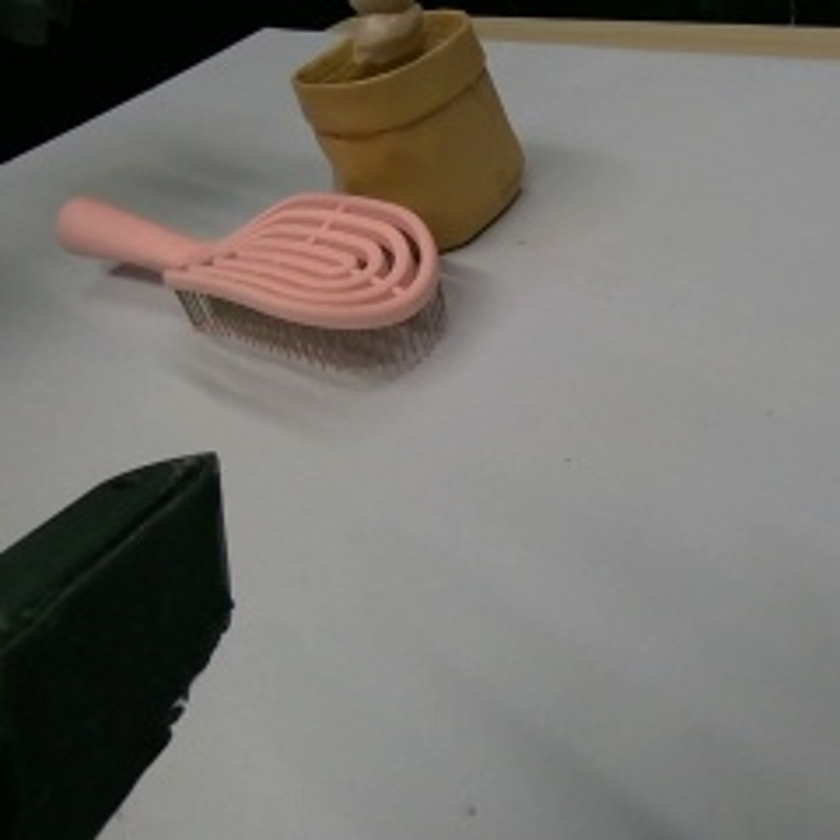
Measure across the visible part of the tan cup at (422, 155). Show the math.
Actual size ~ 7.3 cm
Edges: (389, 71), (457, 243)
Apparent size = sqrt((457 - 389)**2 + (243 - 71)**2) = 185 px
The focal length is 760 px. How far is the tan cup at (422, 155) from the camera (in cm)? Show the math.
Distance from the camera = focal length * actual size / apparent size = 760 * 7.3 / 185 = 30.0 cm
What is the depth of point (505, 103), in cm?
43.6
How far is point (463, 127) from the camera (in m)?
0.303
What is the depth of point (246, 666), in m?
0.200
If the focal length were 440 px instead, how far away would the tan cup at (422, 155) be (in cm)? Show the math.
Distance from the camera = focal length * actual size / apparent size = 440 * 7.3 / 185 = 17.4 cm
